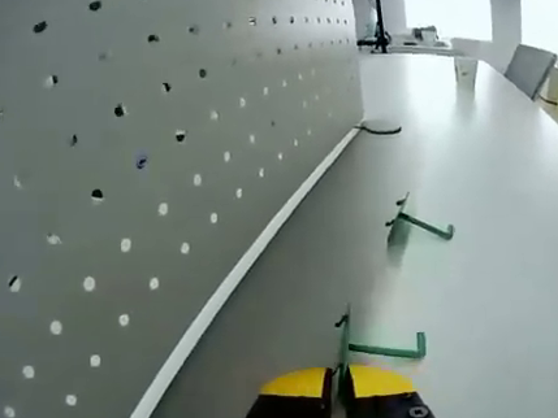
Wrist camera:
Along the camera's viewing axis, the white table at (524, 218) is 0.15 m out.
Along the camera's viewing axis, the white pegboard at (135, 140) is 0.11 m out.
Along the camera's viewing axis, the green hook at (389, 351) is 0.11 m out.
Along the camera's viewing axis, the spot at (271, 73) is 0.18 m out.
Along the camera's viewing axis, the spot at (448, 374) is 0.09 m out.
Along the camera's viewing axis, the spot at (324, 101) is 0.25 m out.
